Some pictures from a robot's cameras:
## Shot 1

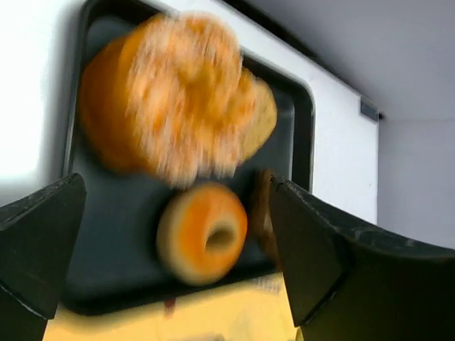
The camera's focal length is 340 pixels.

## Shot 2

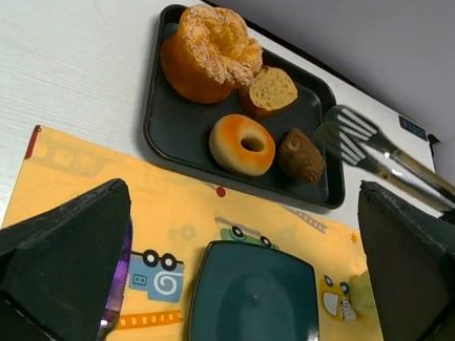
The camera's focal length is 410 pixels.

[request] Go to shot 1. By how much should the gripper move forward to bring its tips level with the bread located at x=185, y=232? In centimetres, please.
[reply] 3.5
